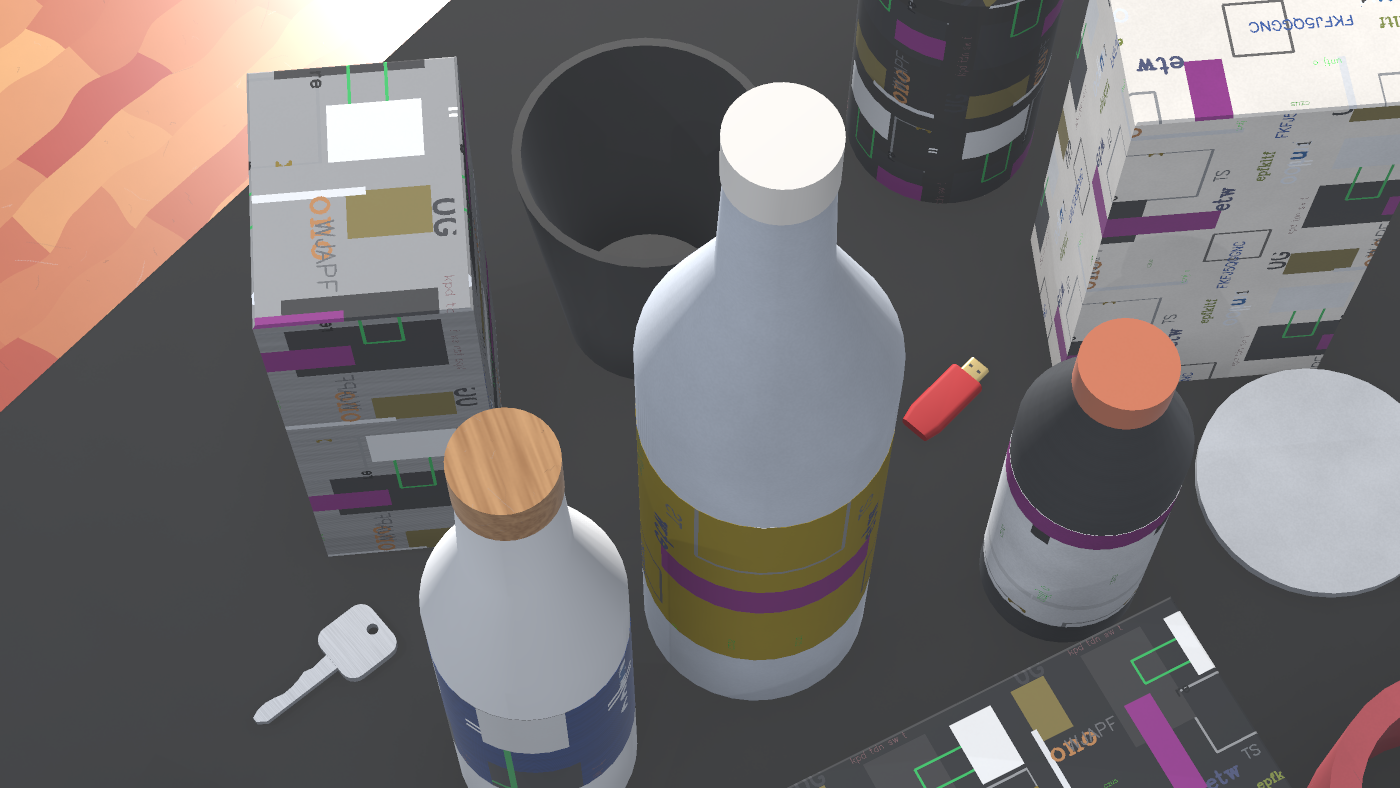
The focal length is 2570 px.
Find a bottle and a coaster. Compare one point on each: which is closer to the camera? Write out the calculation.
Bottle: pixel (528, 618), depth ≈ 70.1 cm
Coaster: pixel (1305, 481), depth ≈ 90.0 cm
Comparison: 70.1 < 90.0
Closer: bottle
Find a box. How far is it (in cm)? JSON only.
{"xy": [370, 289], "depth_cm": 74.0}
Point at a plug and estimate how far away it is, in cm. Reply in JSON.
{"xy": [945, 399], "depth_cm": 91.1}
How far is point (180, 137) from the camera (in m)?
1.74
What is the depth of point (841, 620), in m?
0.83
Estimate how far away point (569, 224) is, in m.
0.91
